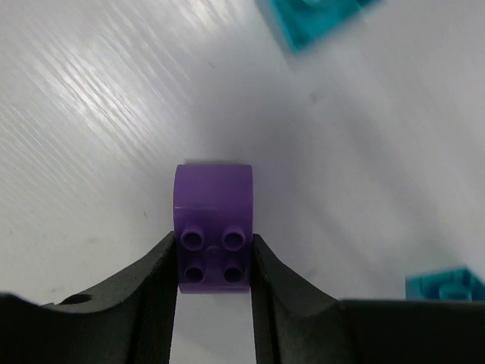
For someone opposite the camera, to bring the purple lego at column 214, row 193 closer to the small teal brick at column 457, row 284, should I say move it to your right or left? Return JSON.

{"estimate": "left"}

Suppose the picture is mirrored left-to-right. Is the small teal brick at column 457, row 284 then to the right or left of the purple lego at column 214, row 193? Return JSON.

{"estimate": "left"}

